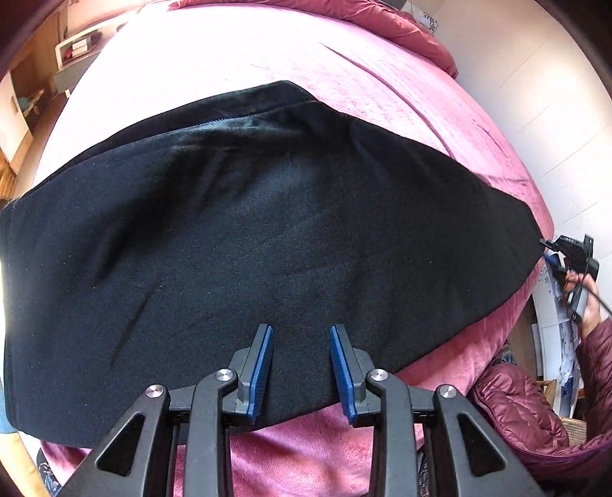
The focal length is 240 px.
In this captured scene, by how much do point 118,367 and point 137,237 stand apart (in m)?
0.086

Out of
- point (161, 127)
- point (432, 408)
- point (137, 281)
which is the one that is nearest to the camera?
point (432, 408)

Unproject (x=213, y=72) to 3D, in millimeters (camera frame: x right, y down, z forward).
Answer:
(-123, -268, 226)

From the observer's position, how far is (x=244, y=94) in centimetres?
17.6

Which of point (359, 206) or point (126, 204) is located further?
point (359, 206)

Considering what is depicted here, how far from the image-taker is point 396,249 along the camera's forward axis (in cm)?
17.0

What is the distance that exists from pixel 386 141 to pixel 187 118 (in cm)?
18.9

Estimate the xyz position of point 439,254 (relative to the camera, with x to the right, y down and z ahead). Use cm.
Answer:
(11.8, -1.1, 17.9)

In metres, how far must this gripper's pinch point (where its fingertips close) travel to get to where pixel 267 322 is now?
0.020

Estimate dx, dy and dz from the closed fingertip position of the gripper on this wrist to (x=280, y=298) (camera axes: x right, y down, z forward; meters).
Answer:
(-0.013, -0.016, 0.008)

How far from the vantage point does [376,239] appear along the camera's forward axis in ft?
0.551

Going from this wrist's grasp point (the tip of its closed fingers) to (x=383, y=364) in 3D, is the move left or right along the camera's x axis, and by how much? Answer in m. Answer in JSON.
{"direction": "right", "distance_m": 0.052}

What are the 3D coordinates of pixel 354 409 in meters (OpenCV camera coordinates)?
(0.017, 0.047, 0.066)

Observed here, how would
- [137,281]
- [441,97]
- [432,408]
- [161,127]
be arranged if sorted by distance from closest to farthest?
[432,408], [137,281], [161,127], [441,97]

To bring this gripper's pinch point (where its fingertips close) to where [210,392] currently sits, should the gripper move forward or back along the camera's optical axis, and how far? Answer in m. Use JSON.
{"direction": "back", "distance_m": 0.064}

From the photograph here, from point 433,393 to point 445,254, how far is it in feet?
0.487

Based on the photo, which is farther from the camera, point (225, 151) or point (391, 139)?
point (391, 139)

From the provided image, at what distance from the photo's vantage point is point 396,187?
0.622ft

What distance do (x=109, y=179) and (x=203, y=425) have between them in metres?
0.182

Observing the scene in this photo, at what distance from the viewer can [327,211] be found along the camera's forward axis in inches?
6.45

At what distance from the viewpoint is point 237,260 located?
14.2 cm

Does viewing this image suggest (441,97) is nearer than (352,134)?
No

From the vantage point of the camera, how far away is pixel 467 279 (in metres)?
0.179

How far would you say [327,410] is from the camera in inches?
5.84

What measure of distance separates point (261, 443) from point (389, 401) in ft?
0.389

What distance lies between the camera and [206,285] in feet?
0.435

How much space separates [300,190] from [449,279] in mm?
143
